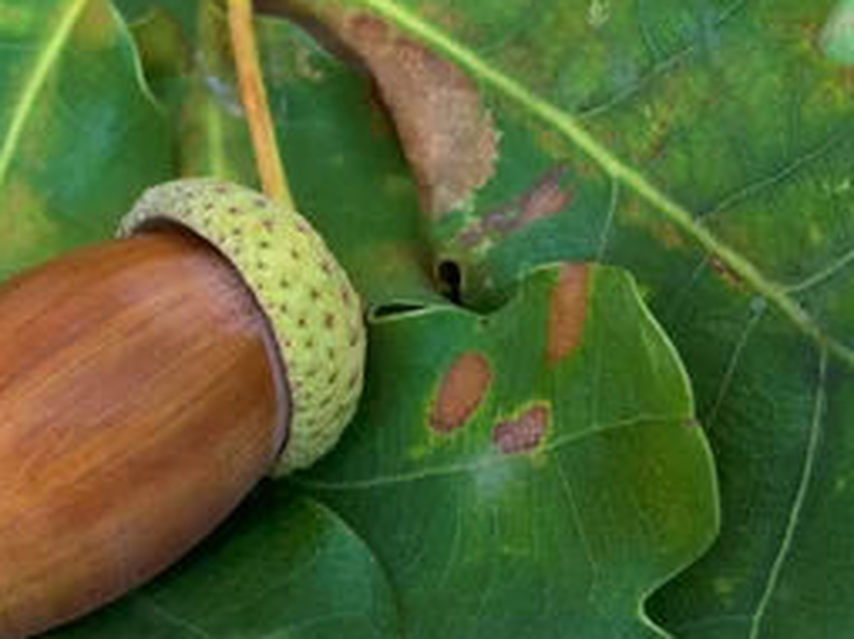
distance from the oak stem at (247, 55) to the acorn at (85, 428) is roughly 0.03m
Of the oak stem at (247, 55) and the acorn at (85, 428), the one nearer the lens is the acorn.
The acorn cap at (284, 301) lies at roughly 0.14m from the camera.
